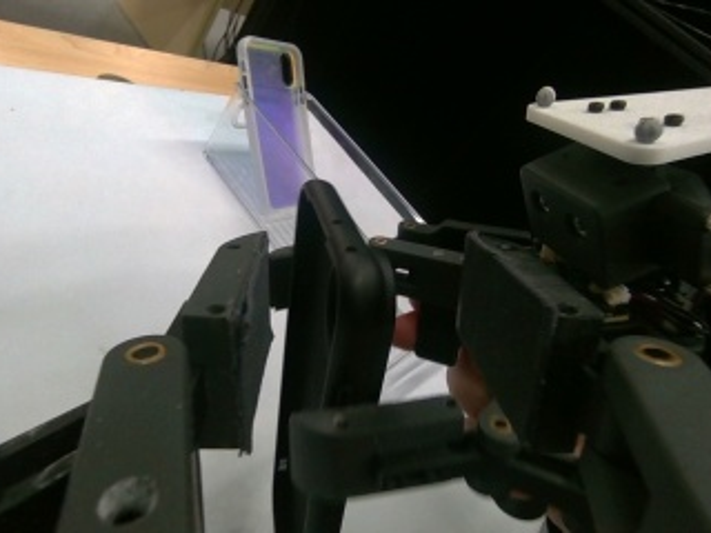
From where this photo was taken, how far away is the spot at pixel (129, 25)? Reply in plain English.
The spot at pixel (129, 25) is at a depth of 82.5 inches.
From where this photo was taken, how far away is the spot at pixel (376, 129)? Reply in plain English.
The spot at pixel (376, 129) is at a depth of 51.7 inches.
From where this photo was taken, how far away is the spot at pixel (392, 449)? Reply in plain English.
The spot at pixel (392, 449) is at a depth of 3.7 inches.
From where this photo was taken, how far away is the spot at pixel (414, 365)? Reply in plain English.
The spot at pixel (414, 365) is at a depth of 15.7 inches.
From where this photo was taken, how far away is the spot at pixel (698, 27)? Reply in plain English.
The spot at pixel (698, 27) is at a depth of 38.3 inches.
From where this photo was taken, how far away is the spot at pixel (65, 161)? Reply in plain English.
The spot at pixel (65, 161) is at a depth of 12.5 inches.
